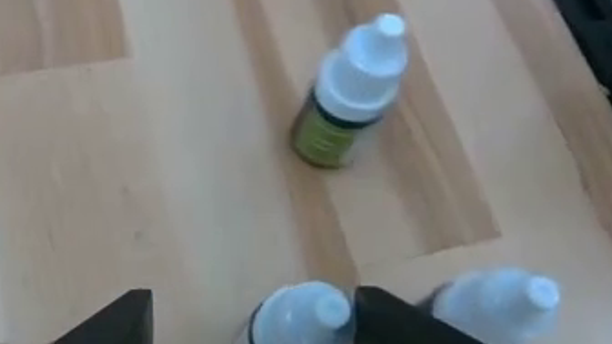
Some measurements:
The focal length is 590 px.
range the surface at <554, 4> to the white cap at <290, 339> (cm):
16
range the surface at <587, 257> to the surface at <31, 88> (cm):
16
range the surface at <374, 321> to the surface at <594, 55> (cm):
15
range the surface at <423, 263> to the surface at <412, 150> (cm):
3
